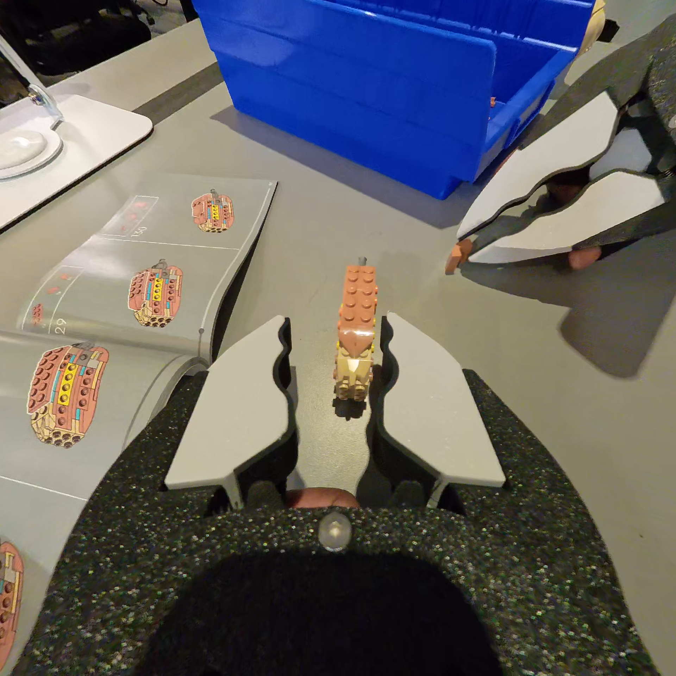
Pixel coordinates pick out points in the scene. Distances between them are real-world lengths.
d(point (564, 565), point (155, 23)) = 455.7 cm.
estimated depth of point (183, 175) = 26.6 cm.
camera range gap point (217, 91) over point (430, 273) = 13.9 cm.
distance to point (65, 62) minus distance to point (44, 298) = 119.0 cm.
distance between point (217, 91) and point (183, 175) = 17.0 cm.
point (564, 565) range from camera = 4.9 cm.
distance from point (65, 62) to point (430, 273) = 221.9 cm.
